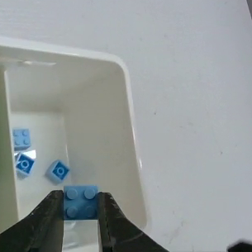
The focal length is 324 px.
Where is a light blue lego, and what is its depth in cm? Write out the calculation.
Location: (81, 198)
Opposite edges: (80, 186), (80, 219)
Size in pixels = 219 - 186 = 33 px
True size: about 1.5 cm
Depth = focal length * true size / size in pixels = 324 * 1.5 / 33 = 14.7 cm
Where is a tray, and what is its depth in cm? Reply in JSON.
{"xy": [130, 139], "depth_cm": 24.5}
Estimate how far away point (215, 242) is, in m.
0.41
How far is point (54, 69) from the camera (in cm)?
24.2
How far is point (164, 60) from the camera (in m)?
0.42
